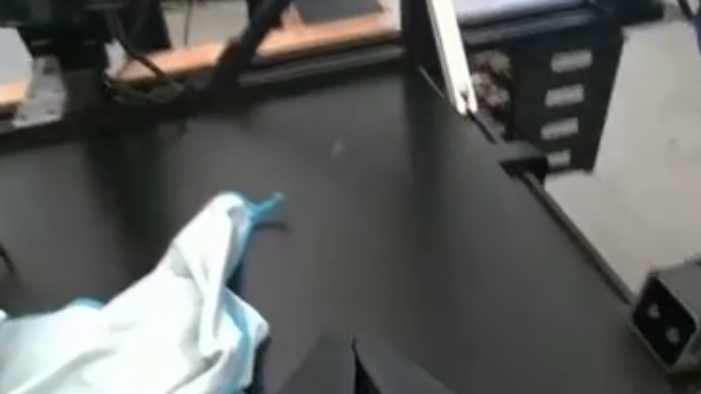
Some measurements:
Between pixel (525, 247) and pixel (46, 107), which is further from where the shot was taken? Pixel (46, 107) is farther.
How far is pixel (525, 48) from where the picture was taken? Around 73.4 centimetres.
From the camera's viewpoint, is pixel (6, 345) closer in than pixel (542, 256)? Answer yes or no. Yes.
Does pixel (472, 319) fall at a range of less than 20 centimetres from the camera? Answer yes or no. No.
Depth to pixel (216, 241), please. About 43.8 centimetres.
